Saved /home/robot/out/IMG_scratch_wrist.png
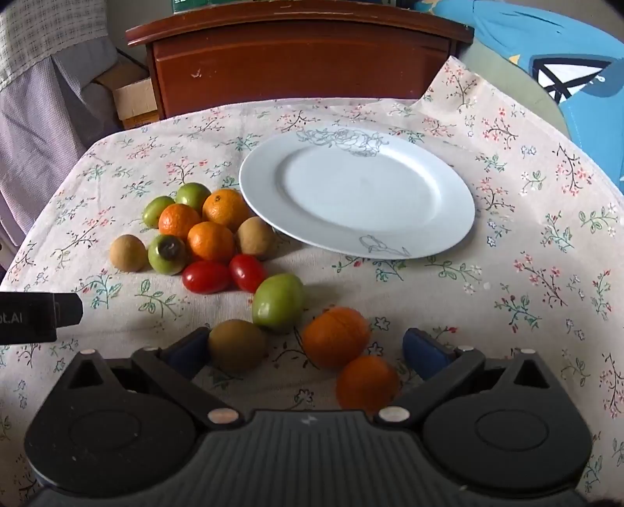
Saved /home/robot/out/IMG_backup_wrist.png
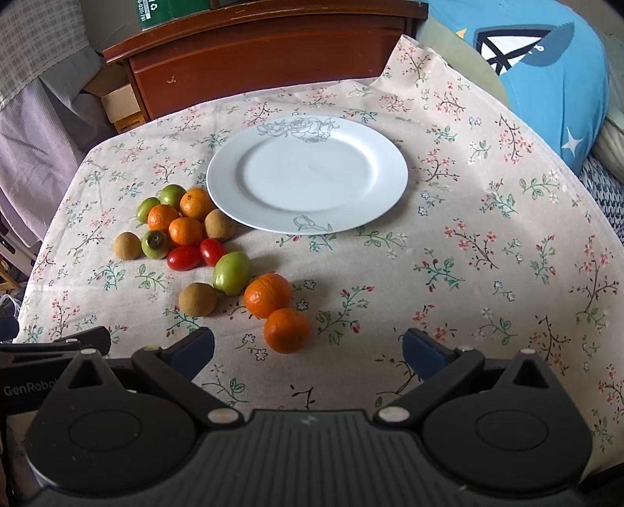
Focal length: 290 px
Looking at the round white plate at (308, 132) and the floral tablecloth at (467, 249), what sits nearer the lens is the floral tablecloth.
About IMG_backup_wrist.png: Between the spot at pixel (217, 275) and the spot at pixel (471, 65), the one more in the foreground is the spot at pixel (217, 275).
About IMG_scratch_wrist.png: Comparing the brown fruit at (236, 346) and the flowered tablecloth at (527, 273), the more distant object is the flowered tablecloth.
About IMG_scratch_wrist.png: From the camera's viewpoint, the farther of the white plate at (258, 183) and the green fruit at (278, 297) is the white plate.
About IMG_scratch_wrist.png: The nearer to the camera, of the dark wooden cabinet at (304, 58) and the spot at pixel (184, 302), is the spot at pixel (184, 302).
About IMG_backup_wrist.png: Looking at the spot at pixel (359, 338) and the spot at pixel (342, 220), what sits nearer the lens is the spot at pixel (359, 338).
